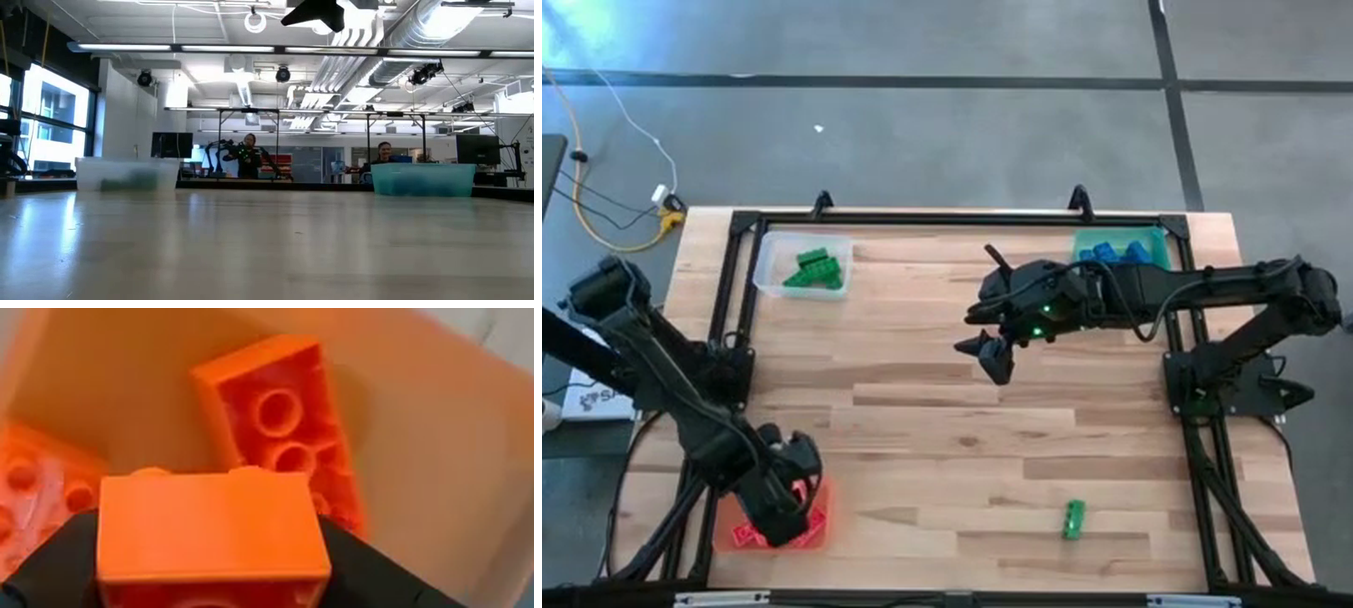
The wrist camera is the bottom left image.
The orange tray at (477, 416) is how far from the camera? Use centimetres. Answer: It's roughly 22.8cm from the lens.
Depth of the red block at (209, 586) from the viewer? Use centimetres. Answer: It's 8.1cm away.
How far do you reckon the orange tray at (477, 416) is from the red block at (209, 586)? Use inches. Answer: Roughly 6.7in in a straight line.
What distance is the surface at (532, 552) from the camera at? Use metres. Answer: 0.260m from the camera.
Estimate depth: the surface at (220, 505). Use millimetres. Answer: 86mm, roughly.
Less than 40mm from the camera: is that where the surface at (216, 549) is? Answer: no
